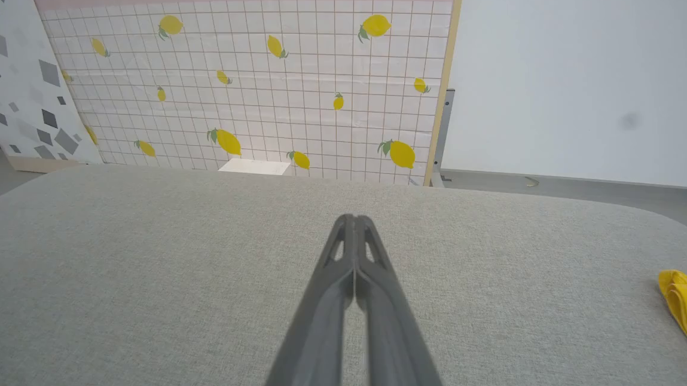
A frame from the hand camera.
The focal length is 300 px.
In this image, the depth of the spot at pixel x=128, y=362 is roughly 8.3 in.
The Euclidean distance from the spot at pixel x=79, y=109 to the spot at pixel x=571, y=256 measures 57.9 in.
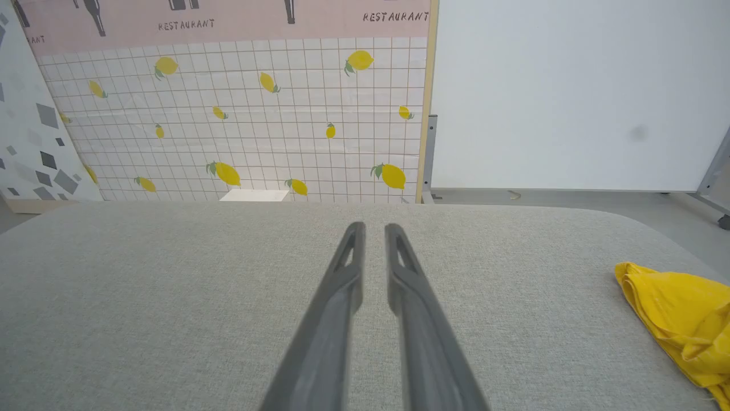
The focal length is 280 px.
In this image, the depth of the spot at pixel x=562, y=73 is roughly 36.8 in.
The Euclidean distance from the spot at pixel x=562, y=73 to the spot at pixel x=373, y=310 measures 42.9 in.
